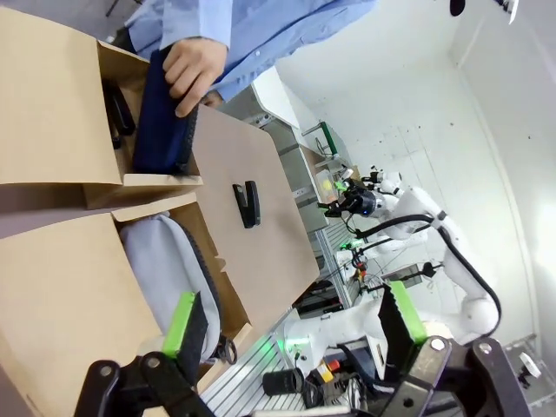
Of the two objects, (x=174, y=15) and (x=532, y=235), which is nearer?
(x=174, y=15)

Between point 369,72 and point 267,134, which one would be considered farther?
point 369,72

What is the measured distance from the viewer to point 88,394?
0.072 meters

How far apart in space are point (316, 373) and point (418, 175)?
261.9cm

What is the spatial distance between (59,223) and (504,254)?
3.669m

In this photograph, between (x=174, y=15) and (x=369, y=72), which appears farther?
(x=369, y=72)

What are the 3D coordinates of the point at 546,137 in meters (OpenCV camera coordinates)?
(2.323, -0.654, 1.962)

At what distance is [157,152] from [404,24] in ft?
9.149

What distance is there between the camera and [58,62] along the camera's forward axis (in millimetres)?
289

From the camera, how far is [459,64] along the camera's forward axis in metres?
2.873

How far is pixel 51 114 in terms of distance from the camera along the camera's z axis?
0.271 meters

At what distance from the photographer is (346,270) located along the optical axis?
2.010 metres

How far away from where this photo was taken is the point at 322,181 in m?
2.084

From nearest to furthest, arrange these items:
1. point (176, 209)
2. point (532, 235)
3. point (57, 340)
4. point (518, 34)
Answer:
point (57, 340) < point (176, 209) < point (518, 34) < point (532, 235)

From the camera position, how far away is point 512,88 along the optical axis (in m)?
2.183

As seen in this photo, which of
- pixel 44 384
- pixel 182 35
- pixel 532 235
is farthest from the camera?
pixel 532 235

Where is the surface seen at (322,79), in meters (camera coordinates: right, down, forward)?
(0.441, -1.321, 2.912)

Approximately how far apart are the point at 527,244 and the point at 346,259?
232.3cm

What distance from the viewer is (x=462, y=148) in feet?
9.592

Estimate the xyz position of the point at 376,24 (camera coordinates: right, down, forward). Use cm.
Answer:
(83.4, -159.6, 225.3)

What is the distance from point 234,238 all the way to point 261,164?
1.249 ft

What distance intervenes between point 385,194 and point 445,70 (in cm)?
295.9

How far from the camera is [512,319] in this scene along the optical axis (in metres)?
2.687
